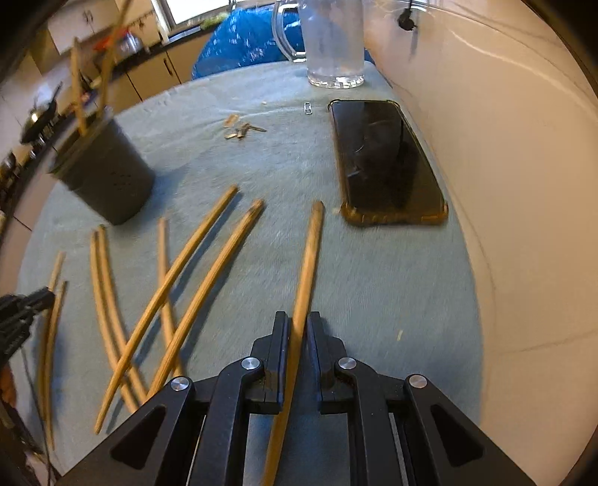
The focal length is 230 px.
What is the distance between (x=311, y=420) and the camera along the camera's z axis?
102 mm

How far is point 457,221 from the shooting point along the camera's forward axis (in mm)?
137

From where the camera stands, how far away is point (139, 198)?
176 mm

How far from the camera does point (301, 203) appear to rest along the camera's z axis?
159mm

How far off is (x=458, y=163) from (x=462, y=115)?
0.262 feet

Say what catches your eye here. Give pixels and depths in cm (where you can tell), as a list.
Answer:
- utensil holder (106, 175): 13.2 cm
- clear glass jug (332, 40)
- black phone (385, 164): 15.5 cm

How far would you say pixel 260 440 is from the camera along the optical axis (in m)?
0.098

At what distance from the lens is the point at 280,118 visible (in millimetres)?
207

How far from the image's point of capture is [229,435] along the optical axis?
43mm

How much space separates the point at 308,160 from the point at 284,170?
23mm

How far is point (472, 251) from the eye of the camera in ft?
0.838

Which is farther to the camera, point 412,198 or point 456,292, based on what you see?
point 412,198

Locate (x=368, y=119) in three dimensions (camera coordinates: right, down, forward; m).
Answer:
(0.070, -0.131, 0.181)

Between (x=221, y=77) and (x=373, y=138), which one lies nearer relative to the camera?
(x=373, y=138)

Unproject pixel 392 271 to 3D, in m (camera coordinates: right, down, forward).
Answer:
(0.060, 0.008, 0.131)

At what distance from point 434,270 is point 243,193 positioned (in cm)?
14.8

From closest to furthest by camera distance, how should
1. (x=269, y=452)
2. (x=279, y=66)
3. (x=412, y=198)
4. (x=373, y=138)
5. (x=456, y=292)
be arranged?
(x=269, y=452) < (x=456, y=292) < (x=412, y=198) < (x=373, y=138) < (x=279, y=66)

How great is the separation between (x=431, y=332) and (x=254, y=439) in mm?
120
